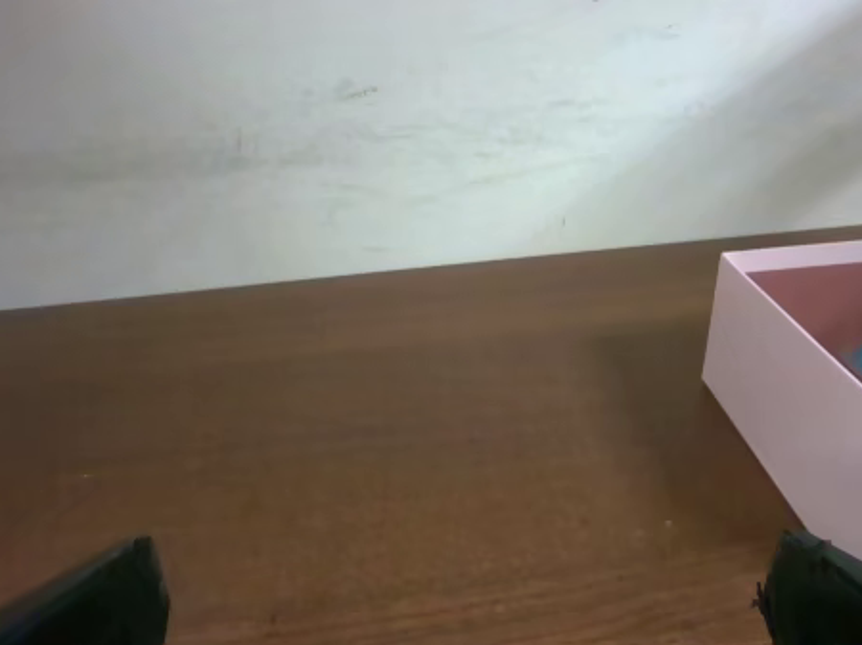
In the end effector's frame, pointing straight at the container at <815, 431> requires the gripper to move down.
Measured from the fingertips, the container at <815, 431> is 10 inches away.
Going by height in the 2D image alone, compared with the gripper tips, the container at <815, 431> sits higher.
